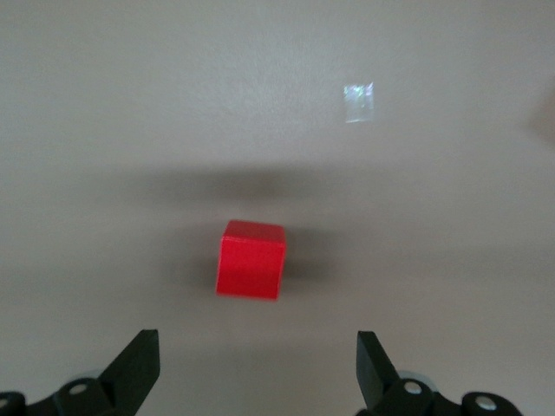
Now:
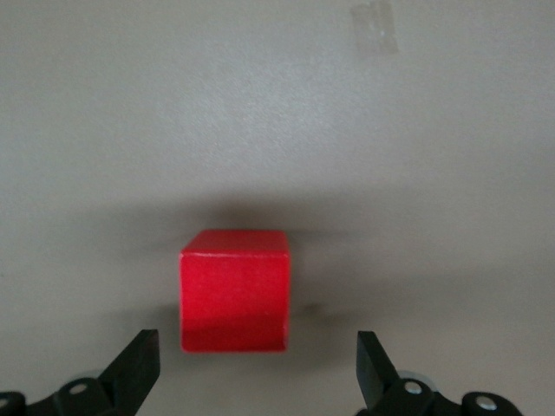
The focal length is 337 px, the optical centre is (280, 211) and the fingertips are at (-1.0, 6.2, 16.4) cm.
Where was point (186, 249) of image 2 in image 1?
[224, 234]
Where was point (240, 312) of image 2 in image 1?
[253, 275]
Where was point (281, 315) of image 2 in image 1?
[277, 280]
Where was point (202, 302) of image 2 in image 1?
[231, 268]
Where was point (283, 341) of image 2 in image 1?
[276, 294]
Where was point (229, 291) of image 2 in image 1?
[248, 263]
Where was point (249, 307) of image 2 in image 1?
[259, 273]
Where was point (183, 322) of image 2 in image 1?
[218, 278]
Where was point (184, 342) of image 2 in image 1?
[218, 289]
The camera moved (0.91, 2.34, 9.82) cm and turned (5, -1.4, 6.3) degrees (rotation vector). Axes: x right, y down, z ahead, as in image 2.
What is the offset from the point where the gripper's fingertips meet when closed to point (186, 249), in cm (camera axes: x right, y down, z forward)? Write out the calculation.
Match in image 1: (224, 234)
Lens distortion: small
Without the rotation = (224, 234) rotated by (-5, 1.4, -6.3) degrees = (236, 269)
Parallax in x = 236 - 186 = 50 px
Pixels from centre = 236 - 280 = -44 px
Depth = (focal length · move right - pixels from centre · move ahead) / parallax = (337 · 0.91 - (-44) · 9.82) / 50 = (306.67 - (-432.08)) / 50 = 738.75 / 50 = 14.8 cm
Right of the camera = (x - centre x) · depth / focal length = (186 - 280) · 14.8 / 337 = -4.1 cm
Down from the camera = (y - centre y) · depth / focal length = (249 - 211) · 14.8 / 337 = 1.7 cm
From the fingertips = (right, down, depth) - fingertips = (-4.1, 1.7, 14.8) - (-1.0, 6.2, 16.4) = (-3.1, -4.5, -1.6) cm
Is that point where the fingertips would close? no
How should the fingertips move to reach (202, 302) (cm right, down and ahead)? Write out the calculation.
Match in image 1: (231, 268)
Lens distortion: small
Without the rotation = (231, 268) rotated by (-5, 1.4, -6.3) degrees = (247, 303)
Parallax in x = 247 - 202 = 45 px
Pixels from centre = 247 - 280 = -33 px
Depth = (focal length · move right - pixels from centre · move ahead) / parallax = (337 · 0.91 - (-33) · 9.82) / 45 = (306.67 - (-324.06)) / 45 = 630.73 / 45 = 14.0 cm
Right of the camera = (x - centre x) · depth / focal length = (202 - 280) · 14.0 / 337 = -3.2 cm
Down from the camera = (y - centre y) · depth / focal length = (302 - 211) · 14.0 / 337 = 3.8 cm
From the fingertips = (right, down, depth) - fingertips = (-3.2, 3.8, 14.0) - (-1.0, 6.2, 16.4) = (-2.2, -2.4, -2.4) cm
Is that point where the fingertips would close? no
